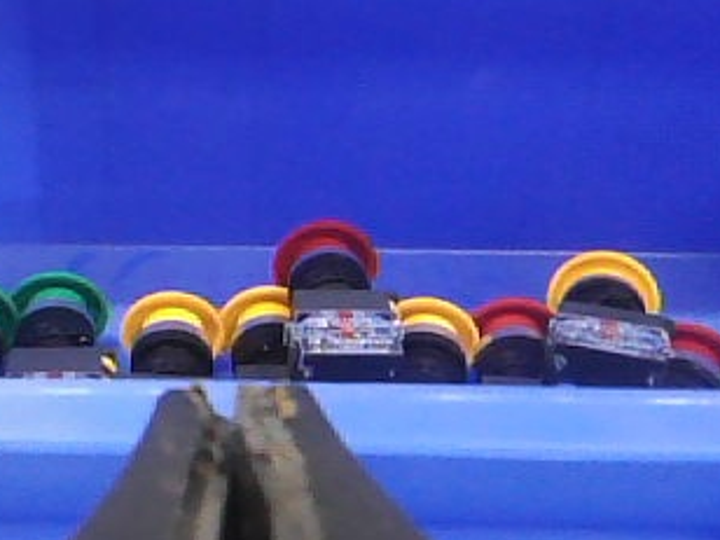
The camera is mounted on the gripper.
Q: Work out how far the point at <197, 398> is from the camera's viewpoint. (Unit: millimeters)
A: around 117 mm
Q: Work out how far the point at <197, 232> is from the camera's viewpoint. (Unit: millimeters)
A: around 488 mm
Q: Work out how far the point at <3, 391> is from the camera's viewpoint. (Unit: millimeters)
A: around 169 mm
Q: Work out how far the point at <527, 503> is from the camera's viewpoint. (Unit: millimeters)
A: around 191 mm
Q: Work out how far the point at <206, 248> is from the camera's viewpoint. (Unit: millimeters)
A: around 491 mm
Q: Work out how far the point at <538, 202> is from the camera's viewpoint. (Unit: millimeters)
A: around 499 mm
